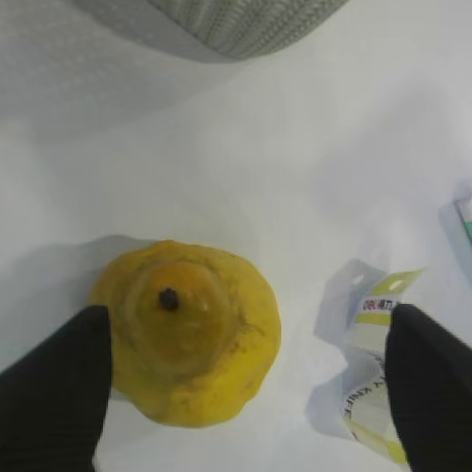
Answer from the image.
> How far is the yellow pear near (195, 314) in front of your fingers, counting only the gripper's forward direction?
Still 2.5 cm.
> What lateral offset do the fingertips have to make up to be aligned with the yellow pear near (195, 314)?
Looks like 1.6 cm left.
